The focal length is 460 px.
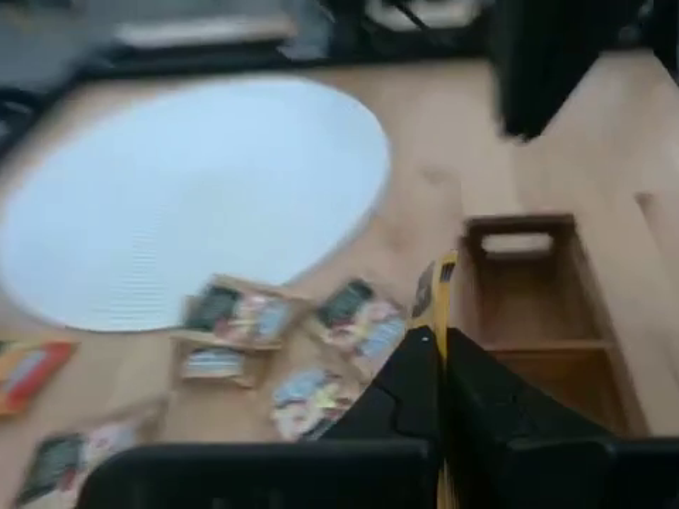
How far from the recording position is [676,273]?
0.30 meters

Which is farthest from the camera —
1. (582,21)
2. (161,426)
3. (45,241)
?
(45,241)

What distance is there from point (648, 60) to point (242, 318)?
538 millimetres

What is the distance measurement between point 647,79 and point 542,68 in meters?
0.47

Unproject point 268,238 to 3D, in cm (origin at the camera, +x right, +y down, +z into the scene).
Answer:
(-5.8, -1.3, 39.1)

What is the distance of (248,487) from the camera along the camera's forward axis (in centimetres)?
3.6

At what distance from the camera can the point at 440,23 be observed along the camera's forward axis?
599 mm

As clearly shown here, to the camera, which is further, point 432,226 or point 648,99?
point 648,99

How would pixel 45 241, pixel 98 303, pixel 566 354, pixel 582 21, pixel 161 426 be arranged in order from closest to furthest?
pixel 582 21, pixel 566 354, pixel 161 426, pixel 98 303, pixel 45 241

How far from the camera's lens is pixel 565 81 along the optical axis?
0.13m

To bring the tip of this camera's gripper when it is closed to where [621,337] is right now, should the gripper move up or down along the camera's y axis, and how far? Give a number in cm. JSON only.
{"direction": "down", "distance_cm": 3.2}

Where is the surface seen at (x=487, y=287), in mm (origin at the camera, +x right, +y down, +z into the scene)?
(104, 23, 313)

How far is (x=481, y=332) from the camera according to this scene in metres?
0.29

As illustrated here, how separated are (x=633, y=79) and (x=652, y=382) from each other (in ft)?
1.25

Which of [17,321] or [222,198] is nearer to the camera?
[17,321]

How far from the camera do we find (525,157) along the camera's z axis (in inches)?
16.35

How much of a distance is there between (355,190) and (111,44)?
0.52 metres

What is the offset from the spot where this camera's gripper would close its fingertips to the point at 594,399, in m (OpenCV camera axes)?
(0.115, 0.057, 0.123)

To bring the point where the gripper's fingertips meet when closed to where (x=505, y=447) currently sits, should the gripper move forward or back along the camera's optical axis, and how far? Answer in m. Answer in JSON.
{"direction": "back", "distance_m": 0.053}

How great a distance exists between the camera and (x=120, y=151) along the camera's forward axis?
51.9 cm

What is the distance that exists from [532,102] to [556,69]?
1.1 cm

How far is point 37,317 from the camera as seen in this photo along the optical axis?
0.37 metres

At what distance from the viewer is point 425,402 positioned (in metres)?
0.07

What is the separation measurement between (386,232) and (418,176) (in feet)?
0.26

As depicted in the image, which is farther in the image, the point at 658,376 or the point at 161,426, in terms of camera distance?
the point at 161,426

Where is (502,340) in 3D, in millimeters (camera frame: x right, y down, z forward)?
(105, 55, 285)

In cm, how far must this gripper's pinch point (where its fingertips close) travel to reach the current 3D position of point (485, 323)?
20.5
